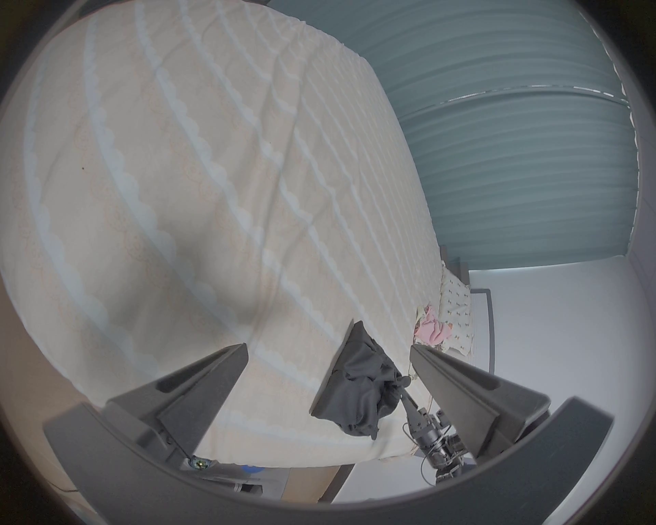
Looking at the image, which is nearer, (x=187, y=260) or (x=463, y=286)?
(x=187, y=260)

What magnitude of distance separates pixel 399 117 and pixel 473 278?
5.500 feet

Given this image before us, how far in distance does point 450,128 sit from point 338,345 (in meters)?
1.582

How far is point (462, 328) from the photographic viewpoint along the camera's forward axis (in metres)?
1.101

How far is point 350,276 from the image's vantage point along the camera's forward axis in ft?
0.997

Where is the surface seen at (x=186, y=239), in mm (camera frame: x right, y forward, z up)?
(-118, 124, 19)

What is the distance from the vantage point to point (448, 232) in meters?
1.546

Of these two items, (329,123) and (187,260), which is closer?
(187,260)

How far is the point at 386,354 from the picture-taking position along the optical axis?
1.349ft

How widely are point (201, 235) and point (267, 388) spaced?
6.79 inches

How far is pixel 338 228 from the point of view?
28.6 cm

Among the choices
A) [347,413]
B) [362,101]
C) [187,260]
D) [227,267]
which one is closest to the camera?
[187,260]

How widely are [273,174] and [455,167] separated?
157.3cm

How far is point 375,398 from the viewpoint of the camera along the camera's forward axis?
0.284 meters

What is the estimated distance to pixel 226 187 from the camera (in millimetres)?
151

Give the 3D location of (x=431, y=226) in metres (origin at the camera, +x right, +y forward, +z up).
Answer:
(0.746, 1.151, 0.263)

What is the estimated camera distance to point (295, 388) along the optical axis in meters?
0.194

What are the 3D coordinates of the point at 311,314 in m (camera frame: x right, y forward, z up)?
(-0.022, 0.228, -0.068)

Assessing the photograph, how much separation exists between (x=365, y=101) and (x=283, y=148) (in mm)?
526

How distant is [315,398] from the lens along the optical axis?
0.217 metres

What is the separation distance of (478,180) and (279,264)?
1.692 meters

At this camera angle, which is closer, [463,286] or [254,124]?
[254,124]

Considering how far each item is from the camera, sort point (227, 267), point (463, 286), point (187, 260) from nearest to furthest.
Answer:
point (187, 260) → point (227, 267) → point (463, 286)
